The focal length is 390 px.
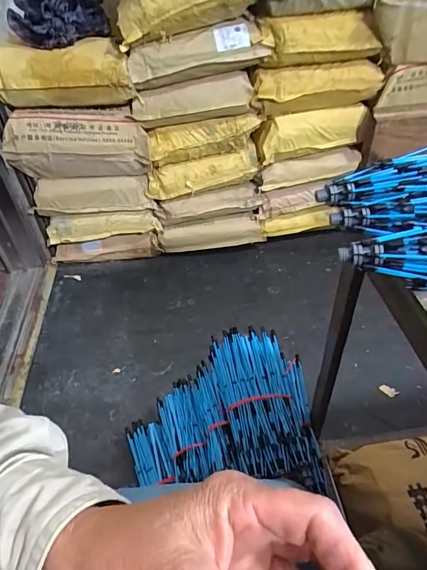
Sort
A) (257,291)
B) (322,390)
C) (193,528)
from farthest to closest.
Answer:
(257,291), (322,390), (193,528)

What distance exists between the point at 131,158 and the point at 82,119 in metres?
0.19

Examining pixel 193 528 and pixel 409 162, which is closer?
pixel 193 528

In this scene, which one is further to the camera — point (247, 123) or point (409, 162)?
point (247, 123)

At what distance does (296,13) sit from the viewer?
3.714 ft

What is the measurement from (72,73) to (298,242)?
95.7cm

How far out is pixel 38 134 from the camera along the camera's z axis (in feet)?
4.00

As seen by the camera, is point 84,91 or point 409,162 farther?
point 84,91

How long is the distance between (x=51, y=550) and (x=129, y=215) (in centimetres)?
135.0

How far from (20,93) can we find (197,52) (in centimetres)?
53.1

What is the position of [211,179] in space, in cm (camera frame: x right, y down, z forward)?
(-0.7, -38.0, 140.2)

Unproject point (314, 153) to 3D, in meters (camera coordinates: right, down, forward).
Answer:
(0.361, -0.468, 1.396)

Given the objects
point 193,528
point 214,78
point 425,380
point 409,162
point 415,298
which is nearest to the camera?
point 193,528

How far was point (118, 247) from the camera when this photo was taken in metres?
1.52

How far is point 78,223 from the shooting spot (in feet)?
4.69

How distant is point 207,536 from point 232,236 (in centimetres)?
141.3

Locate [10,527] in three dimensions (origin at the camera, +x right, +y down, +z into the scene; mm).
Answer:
(-97, 116, 186)

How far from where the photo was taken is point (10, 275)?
4.991ft

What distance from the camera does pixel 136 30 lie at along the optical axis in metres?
1.07

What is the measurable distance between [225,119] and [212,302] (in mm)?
620

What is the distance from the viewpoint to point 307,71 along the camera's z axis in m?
1.21

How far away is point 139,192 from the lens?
1398mm

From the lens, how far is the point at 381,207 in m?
0.40
